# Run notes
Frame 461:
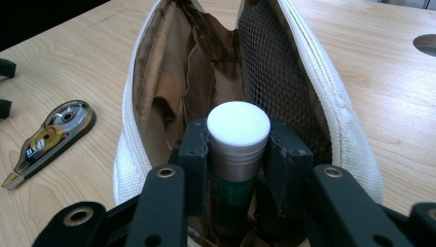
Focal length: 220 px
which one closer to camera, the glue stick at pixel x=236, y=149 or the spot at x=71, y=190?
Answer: The glue stick at pixel x=236, y=149
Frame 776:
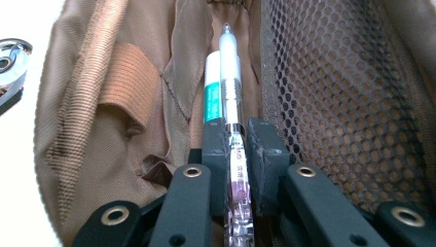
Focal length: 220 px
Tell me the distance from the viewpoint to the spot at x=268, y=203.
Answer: 7.6 cm
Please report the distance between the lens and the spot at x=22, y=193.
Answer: 14.2 cm
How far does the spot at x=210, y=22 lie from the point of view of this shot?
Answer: 16.5 cm
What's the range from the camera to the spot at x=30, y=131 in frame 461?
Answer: 24.6 cm
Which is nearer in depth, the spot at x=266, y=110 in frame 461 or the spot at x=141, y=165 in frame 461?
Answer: The spot at x=141, y=165 in frame 461
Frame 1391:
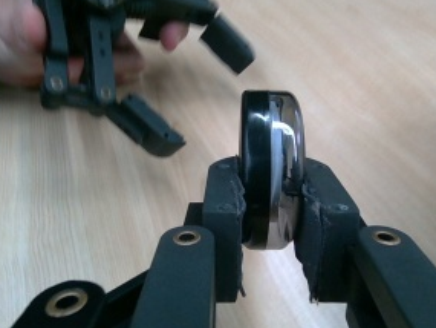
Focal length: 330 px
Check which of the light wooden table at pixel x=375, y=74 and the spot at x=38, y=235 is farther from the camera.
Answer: The light wooden table at pixel x=375, y=74
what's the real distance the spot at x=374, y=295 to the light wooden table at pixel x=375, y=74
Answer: 25.0 cm
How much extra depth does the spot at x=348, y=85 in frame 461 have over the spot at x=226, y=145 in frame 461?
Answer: 14.7 cm
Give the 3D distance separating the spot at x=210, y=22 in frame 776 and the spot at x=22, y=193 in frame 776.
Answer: 17.0 cm
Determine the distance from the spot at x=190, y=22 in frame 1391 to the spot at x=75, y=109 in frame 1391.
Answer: 11.1 cm
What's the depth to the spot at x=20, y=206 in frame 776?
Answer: 13.9 cm
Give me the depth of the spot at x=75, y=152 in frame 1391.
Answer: 23.1 cm
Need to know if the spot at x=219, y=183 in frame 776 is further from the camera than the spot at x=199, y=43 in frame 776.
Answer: No
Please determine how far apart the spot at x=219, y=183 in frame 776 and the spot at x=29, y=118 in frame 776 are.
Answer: 16.6 cm
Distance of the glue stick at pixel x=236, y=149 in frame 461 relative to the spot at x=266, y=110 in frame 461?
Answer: 7.3 cm
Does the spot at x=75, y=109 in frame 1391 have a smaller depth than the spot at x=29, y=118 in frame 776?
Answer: No
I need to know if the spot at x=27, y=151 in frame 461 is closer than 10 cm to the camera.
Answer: No
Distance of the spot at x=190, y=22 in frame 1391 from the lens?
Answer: 22.9 cm
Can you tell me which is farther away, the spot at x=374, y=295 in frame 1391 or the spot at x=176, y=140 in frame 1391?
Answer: The spot at x=176, y=140 in frame 1391
